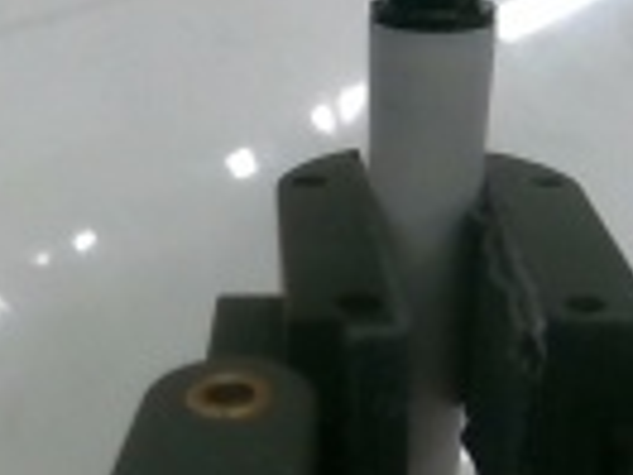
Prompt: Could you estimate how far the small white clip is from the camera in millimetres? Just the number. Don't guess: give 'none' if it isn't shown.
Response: none

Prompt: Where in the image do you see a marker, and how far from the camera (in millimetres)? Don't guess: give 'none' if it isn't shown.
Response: 429,146, 101 mm

